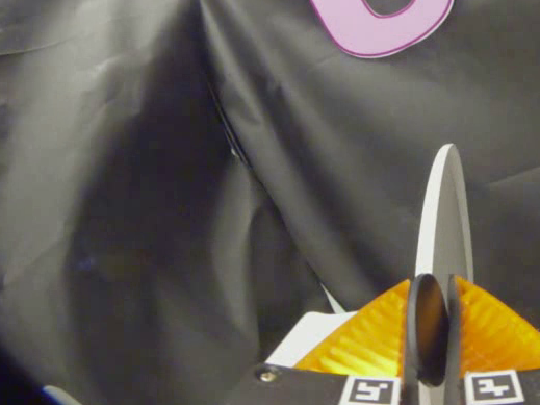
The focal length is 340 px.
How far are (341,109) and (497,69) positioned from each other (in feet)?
1.061

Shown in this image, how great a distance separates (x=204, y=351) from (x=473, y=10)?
789 millimetres

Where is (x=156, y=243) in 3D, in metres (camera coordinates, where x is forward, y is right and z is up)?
(0.505, -0.181, -0.073)

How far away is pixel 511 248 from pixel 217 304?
563 mm

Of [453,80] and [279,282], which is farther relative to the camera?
[279,282]

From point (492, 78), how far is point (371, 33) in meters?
0.257

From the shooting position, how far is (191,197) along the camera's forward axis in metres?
0.584

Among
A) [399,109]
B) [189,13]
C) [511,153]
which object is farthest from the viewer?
[189,13]

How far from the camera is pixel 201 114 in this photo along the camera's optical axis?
0.655 metres

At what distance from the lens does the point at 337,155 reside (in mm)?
697

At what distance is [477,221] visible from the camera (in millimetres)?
574

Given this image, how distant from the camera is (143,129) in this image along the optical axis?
0.531m

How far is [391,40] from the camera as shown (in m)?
0.545

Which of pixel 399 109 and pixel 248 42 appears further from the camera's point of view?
pixel 248 42

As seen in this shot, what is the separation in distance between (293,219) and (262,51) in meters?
0.420

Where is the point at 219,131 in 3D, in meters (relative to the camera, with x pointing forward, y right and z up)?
(0.683, -0.110, 0.154)

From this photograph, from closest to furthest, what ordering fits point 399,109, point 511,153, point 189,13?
point 511,153 → point 399,109 → point 189,13

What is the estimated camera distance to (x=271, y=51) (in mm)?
702

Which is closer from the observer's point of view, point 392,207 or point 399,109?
point 399,109

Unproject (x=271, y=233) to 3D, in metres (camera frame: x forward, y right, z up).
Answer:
(0.656, 0.000, -0.067)

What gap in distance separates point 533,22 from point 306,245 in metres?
0.665

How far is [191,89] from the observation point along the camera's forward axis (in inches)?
25.39

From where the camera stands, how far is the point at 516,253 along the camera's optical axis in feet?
1.794
